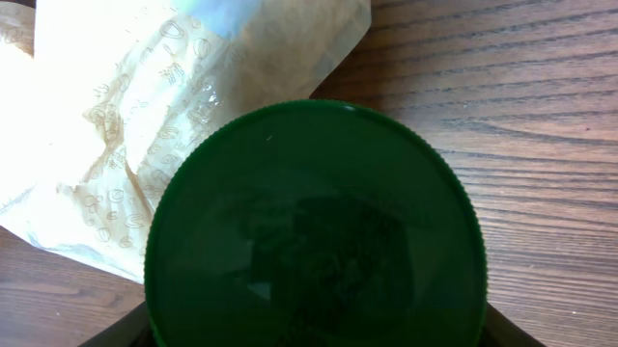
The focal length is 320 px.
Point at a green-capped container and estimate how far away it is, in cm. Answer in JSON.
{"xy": [316, 251], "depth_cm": 6.2}
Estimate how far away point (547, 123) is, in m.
0.128
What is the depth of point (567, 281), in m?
0.169
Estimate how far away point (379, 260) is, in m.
0.061
